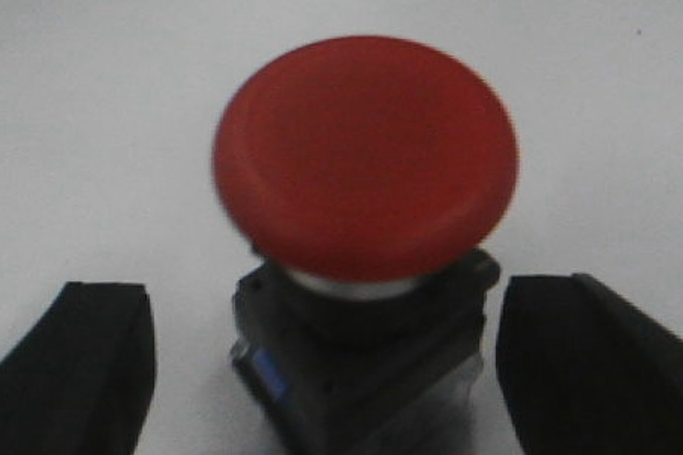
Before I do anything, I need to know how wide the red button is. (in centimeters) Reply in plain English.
Measured across, the red button comes to 3.6 centimeters.
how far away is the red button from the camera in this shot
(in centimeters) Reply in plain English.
The z-distance from the camera to the red button is 8.7 centimeters.
